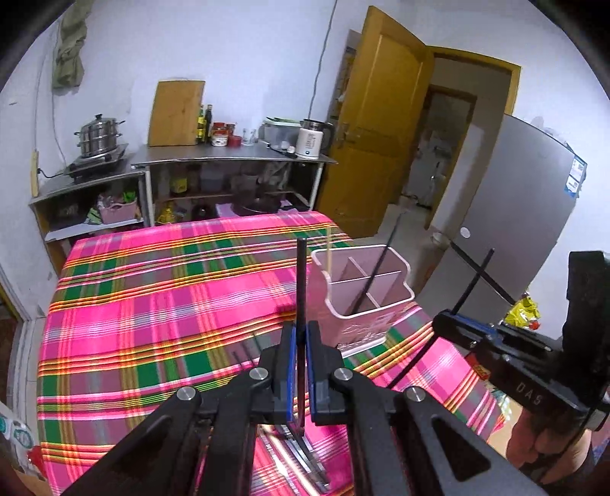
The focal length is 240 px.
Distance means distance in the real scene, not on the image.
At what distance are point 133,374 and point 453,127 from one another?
13.187ft

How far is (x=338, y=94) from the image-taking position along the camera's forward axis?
149.6 centimetres

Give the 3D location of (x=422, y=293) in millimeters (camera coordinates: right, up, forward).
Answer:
(727, -162, 1281)

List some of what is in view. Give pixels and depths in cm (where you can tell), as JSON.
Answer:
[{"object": "kettle", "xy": [311, 141], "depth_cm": 122.1}, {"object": "cutting board", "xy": [175, 113], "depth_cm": 105.2}, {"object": "pink plaid tablecloth", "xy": [172, 305], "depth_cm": 35.1}, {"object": "fridge", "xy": [507, 214]}, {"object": "wooden chopstick", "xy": [328, 254], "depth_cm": 32.0}, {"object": "black chopstick", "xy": [364, 292], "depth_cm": 32.3}]

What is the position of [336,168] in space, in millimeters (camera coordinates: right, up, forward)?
(239, 691, 1524)

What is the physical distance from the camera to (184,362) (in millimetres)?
283

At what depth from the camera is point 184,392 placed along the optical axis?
0.064 metres

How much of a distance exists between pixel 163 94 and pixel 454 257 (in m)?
1.929

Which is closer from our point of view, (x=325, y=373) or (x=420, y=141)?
(x=325, y=373)

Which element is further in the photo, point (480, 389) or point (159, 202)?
point (159, 202)

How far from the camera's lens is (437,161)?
130.08 inches

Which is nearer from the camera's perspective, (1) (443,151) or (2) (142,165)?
(2) (142,165)

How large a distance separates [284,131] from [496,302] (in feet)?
5.116

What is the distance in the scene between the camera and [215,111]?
1207 mm

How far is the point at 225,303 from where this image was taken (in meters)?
0.384

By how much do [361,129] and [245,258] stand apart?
1415 mm

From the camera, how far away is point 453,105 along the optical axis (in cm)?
221.7

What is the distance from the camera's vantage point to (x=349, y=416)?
6.3 cm
